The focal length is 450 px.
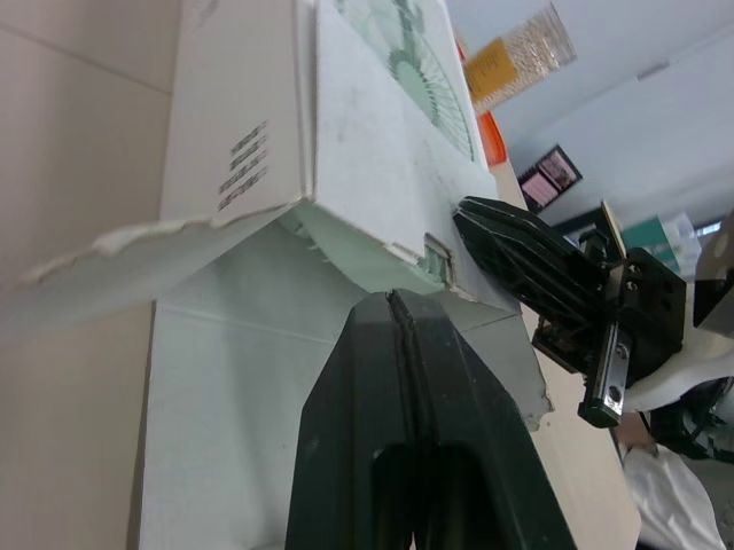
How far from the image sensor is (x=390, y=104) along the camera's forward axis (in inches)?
6.55

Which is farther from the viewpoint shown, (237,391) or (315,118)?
(237,391)

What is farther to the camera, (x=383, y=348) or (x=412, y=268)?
(x=412, y=268)

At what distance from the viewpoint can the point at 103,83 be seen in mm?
161

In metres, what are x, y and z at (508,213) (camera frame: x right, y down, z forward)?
(0.059, -0.026, 0.189)

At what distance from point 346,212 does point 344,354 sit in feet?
0.162

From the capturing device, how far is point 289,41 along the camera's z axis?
0.122 metres

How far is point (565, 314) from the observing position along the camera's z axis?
0.629 ft

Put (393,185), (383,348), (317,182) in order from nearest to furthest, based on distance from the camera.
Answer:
(383,348), (317,182), (393,185)

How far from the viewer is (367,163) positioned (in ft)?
0.422

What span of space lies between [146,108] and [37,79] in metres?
0.035

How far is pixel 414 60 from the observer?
0.698ft

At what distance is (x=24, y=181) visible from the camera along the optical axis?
13.4cm

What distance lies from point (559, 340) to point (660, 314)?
4.1 centimetres

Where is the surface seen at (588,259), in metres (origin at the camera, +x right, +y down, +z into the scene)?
(0.096, -0.007, 0.196)

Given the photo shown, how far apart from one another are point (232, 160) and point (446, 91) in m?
0.152

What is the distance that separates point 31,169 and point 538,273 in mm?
183

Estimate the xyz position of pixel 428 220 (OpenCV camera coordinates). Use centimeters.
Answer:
(2.1, -2.0, 16.0)

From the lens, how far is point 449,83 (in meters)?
0.243

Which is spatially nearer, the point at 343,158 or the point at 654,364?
the point at 343,158

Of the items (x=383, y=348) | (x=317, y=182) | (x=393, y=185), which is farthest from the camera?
(x=393, y=185)

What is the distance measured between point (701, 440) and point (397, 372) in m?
0.211

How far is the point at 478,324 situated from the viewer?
0.677 feet
